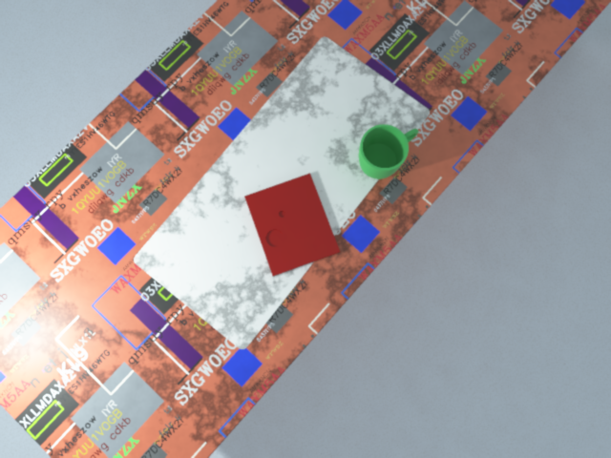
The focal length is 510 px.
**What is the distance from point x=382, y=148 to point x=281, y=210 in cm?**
25.6

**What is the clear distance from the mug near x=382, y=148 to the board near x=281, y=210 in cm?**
10.4

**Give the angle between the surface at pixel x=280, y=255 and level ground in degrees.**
0

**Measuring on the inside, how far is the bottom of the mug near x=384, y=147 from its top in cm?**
8.1

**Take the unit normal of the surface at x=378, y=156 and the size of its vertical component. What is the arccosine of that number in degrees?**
0

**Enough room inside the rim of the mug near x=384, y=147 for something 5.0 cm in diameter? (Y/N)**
Y.

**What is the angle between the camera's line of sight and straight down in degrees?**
11

